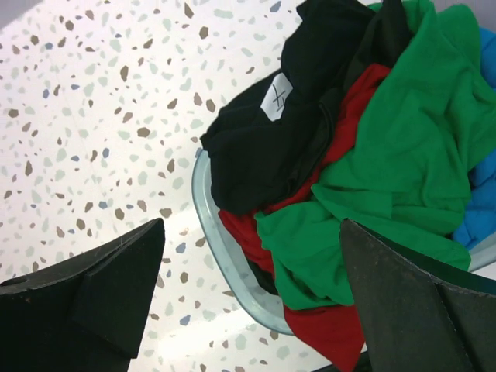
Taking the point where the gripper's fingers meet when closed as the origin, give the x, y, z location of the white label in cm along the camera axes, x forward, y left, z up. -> 15.5, -2.3, 11.1
